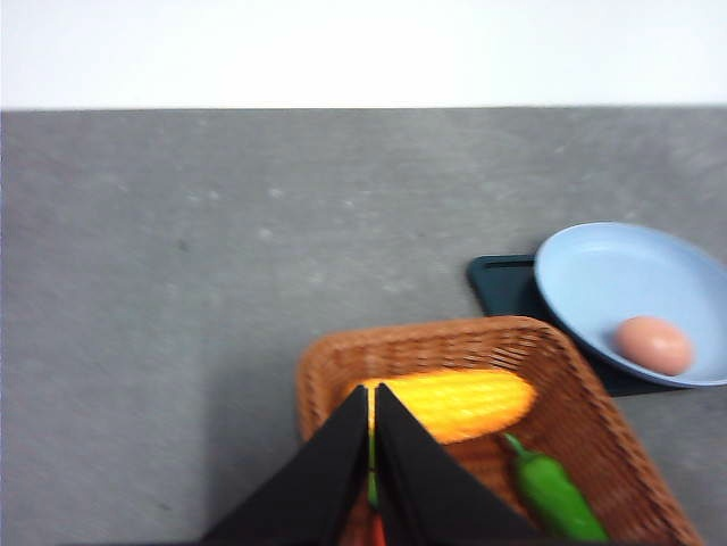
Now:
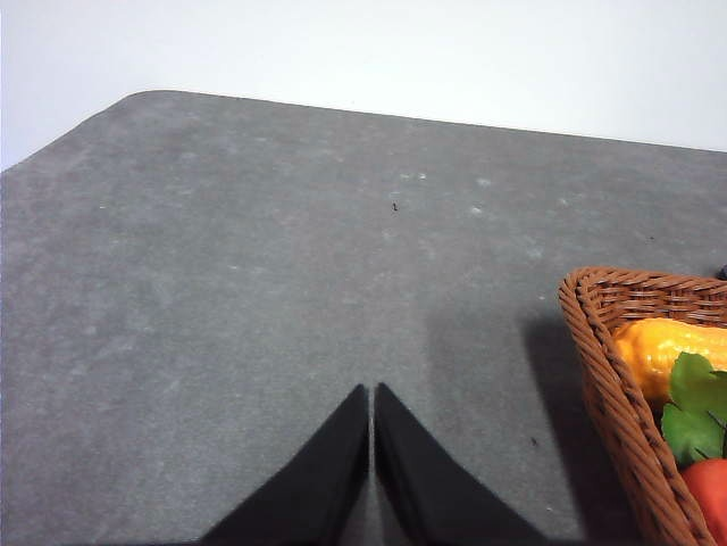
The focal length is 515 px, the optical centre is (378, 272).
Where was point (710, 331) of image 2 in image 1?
[410, 385]
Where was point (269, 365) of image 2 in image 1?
[49, 481]
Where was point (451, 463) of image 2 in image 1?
on the gripper
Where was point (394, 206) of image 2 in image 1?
[182, 245]
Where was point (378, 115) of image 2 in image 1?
[168, 110]
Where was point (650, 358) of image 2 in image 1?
hidden
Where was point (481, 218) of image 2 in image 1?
[269, 243]
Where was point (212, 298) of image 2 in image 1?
out of view
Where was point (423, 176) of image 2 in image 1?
[214, 195]
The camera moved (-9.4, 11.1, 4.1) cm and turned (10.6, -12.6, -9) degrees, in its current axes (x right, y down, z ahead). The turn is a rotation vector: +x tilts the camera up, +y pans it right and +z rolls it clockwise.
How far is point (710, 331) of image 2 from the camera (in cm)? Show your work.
Same point in image 1: (410, 385)
Lens distortion: small
With the camera's turn undone = (410, 385) rotated by (-10.6, 12.6, 9) degrees = (505, 510)
Parallax in x = 505 − 710 = -205 px
Pixels from centre = 505 − 378 = 127 px
Depth = (focal length × move right − pixels from centre × move ahead) ÷ parallax = (515 × (-9.4) − 127 × 4.1) ÷ (-205) = (-4841 − 520.7) ÷ (-205) = -5361.7 ÷ (-205) = 26.2 cm
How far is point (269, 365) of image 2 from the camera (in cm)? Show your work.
Same point in image 1: (49, 481)
Lens distortion: small
With the camera's turn undone = (49, 481) rotated by (-10.6, 12.6, 9) degrees = (138, 523)
Parallax in y = 523 − 365 = 158 px
Pixels from centre = 523 − 272 = 251 px
Depth = (focal length × move down − pixels from centre × move ahead) ÷ parallax = (515 × 11.1 − 251 × 4.1) ÷ 158 = (5716.5 − 1029.1) ÷ 158 = 4687.4 ÷ 158 = 29.7 cm
